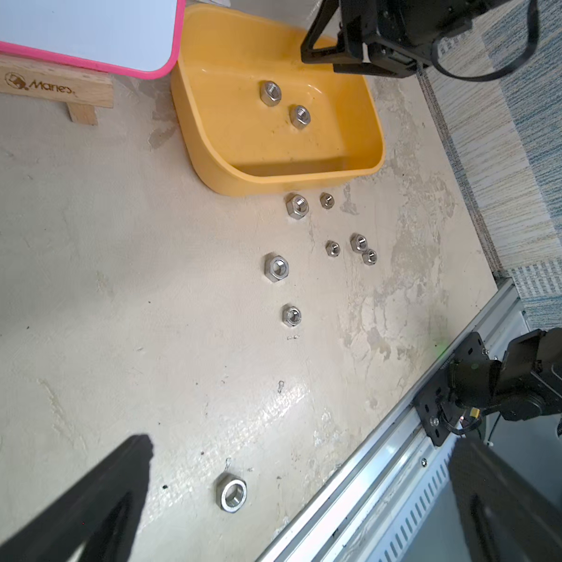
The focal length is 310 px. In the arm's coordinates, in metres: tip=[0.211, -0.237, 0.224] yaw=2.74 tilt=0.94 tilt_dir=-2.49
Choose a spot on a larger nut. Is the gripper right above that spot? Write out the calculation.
Larger nut: pixel (231, 484)
Where the gripper would land: (164, 404)
Gap right in the picture ≈ 0.060 m
Gap up in the picture ≈ -0.062 m
Picture right, in the arm's axes = (cos(yaw), sin(yaw)) = (cos(2.74), sin(2.74)) = (-0.920, 0.391)
Picture up, in the arm's axes = (-sin(yaw), cos(yaw)) = (-0.391, -0.920)
Move = gap right × picture right + gap up × picture up = 0.060 × (-0.920, 0.391) + (-0.062) × (-0.391, -0.920) = (-0.031, 0.081) m
Target = tip + move = (0.211, -0.237) + (-0.031, 0.081) = (0.180, -0.156) m
Length of the move = √((-0.031)² + 0.081²) = 0.087 m
Lined up (within 0.02 m)? 0.087 ≥ 0.02, so no
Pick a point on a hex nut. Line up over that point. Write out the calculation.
Hex nut: pixel (297, 205)
Where the gripper would land: (164, 404)
Gap right in the picture ≈ 0.122 m
Gap up in the picture ≈ 0.205 m
Picture right, in the arm's axes = (cos(yaw), sin(yaw)) = (cos(2.74), sin(2.74)) = (-0.920, 0.391)
Picture up, in the arm's axes = (-sin(yaw), cos(yaw)) = (-0.391, -0.920)
Move = gap right × picture right + gap up × picture up = 0.122 × (-0.920, 0.391) + 0.205 × (-0.391, -0.920) = (-0.192, -0.141) m
Target = tip + move = (0.211, -0.237) + (-0.192, -0.141) = (0.019, -0.378) m
Length of the move = √((-0.192)² + (-0.141)²) = 0.238 m
Lined up before moving (within 0.02 m)? 0.238 ≥ 0.02, so no
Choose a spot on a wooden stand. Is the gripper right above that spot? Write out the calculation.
Wooden stand: pixel (78, 90)
Where the gripper would land: (164, 404)
Gap right in the picture ≈ -0.095 m
Gap up in the picture ≈ 0.202 m
Picture right, in the arm's axes = (cos(yaw), sin(yaw)) = (cos(2.74), sin(2.74)) = (-0.920, 0.391)
Picture up, in the arm's axes = (-sin(yaw), cos(yaw)) = (-0.391, -0.920)
Move = gap right × picture right + gap up × picture up = -0.095 × (-0.920, 0.391) + 0.202 × (-0.391, -0.920) = (0.008, -0.223) m
Target = tip + move = (0.211, -0.237) + (0.008, -0.223) = (0.219, -0.460) m
Length of the move = √(0.008² + (-0.223)²) = 0.223 m
Lined up (within 0.02 m)? 0.223 ≥ 0.02, so no
